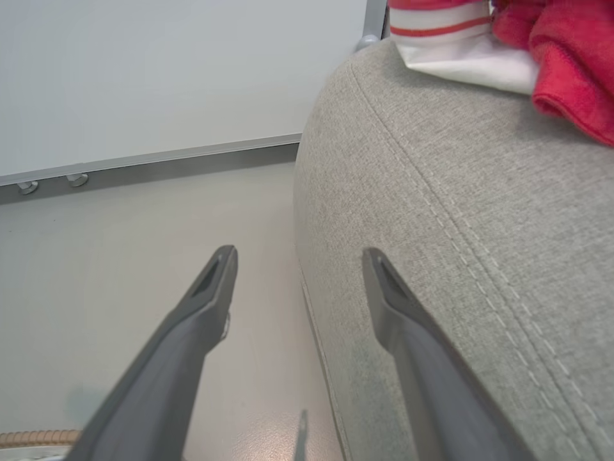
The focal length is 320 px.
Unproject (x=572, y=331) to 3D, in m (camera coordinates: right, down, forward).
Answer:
(0.084, 0.032, 0.101)

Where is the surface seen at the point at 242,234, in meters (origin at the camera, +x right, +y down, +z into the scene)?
(-0.111, 0.008, 0.534)

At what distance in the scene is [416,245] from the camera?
144 mm

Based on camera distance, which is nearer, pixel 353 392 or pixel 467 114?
pixel 467 114

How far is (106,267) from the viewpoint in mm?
490

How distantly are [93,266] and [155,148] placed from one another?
0.747 ft

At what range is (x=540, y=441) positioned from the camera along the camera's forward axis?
3.79 inches

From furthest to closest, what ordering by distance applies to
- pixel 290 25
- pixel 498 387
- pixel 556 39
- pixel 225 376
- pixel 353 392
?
pixel 290 25
pixel 225 376
pixel 353 392
pixel 556 39
pixel 498 387

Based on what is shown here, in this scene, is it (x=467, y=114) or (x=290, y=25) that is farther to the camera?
(x=290, y=25)

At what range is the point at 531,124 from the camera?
0.469 ft

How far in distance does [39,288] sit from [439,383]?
60.7cm

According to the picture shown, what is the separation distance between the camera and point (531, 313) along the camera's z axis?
10.9 cm

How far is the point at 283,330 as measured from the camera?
0.433 metres

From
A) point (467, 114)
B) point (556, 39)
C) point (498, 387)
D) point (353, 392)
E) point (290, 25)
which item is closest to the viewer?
point (498, 387)

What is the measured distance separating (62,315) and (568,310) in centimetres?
56.9

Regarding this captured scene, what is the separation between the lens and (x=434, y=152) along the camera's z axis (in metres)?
0.155

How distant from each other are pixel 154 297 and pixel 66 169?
0.304 metres

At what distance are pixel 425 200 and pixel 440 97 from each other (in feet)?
0.211

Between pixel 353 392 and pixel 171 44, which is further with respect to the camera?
pixel 171 44

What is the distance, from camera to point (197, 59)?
44.9 centimetres

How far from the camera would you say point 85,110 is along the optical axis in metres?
0.463

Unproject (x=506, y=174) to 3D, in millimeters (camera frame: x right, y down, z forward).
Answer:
(83, -23, 134)

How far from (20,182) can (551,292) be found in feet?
2.452
